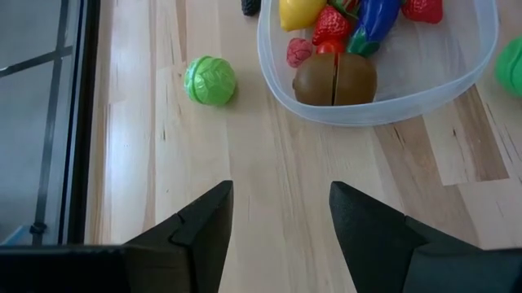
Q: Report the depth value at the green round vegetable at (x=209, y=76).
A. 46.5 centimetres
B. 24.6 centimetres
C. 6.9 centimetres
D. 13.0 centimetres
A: B.
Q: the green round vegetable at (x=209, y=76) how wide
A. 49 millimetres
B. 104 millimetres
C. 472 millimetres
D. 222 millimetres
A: A.
